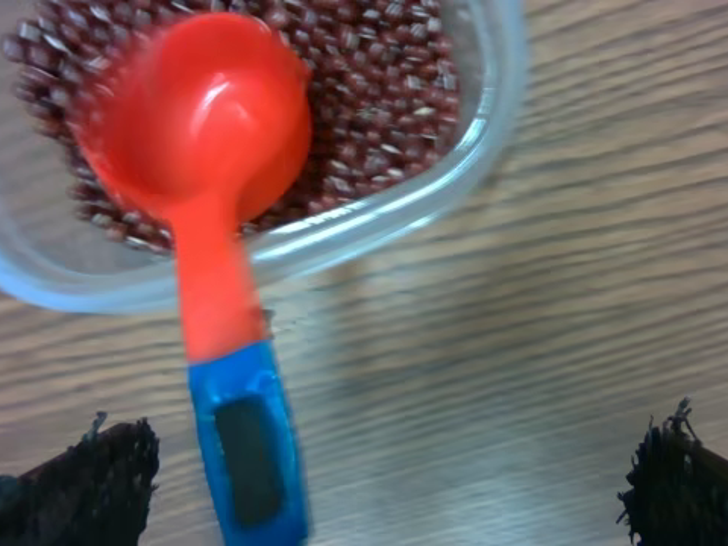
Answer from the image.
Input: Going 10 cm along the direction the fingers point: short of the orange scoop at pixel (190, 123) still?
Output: No.
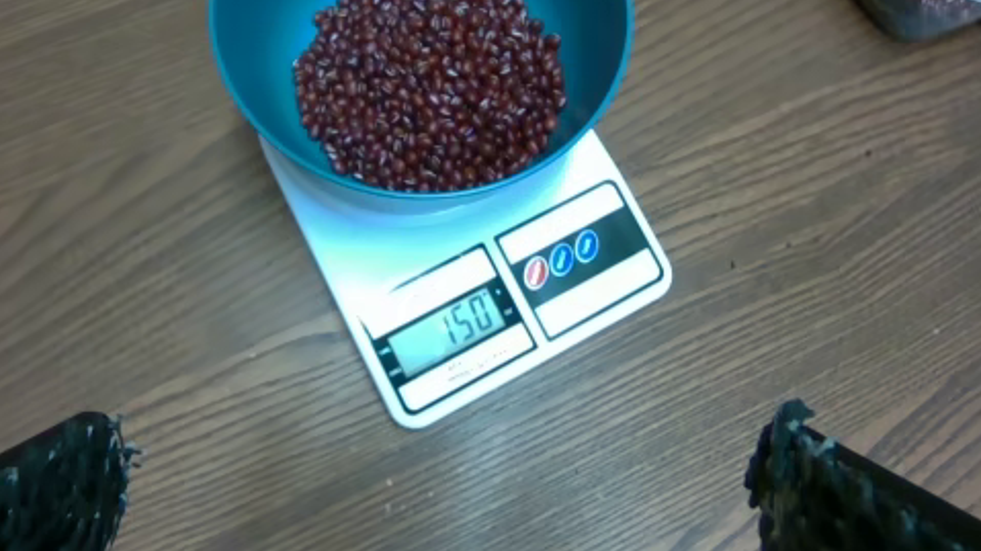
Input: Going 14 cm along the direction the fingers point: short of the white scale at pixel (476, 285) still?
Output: Yes.
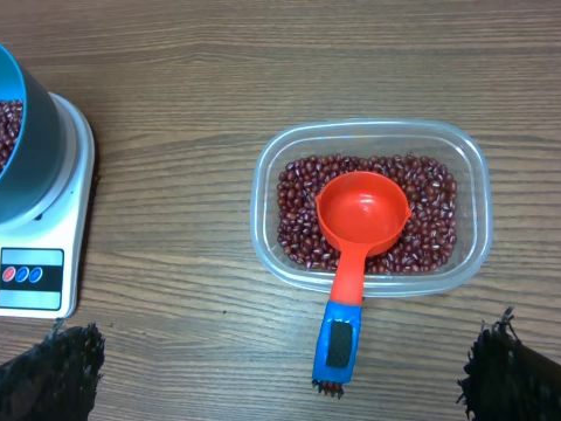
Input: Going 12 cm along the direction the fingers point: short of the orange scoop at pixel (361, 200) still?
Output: Yes.
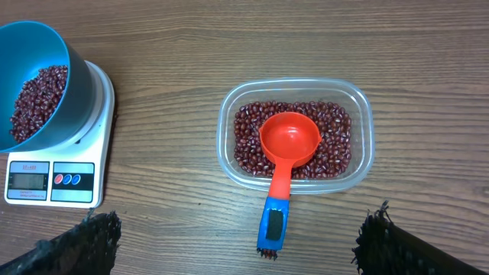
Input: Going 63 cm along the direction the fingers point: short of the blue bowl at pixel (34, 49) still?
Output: No.
